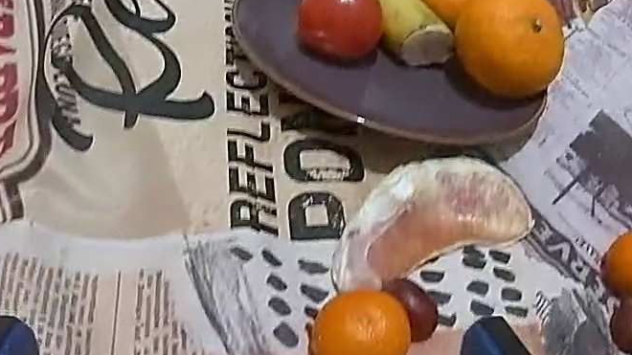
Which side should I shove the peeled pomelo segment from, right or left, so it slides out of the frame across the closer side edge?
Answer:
left
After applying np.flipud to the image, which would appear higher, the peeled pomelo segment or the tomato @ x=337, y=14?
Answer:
the peeled pomelo segment
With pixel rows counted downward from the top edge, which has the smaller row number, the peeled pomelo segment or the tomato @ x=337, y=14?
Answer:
the tomato
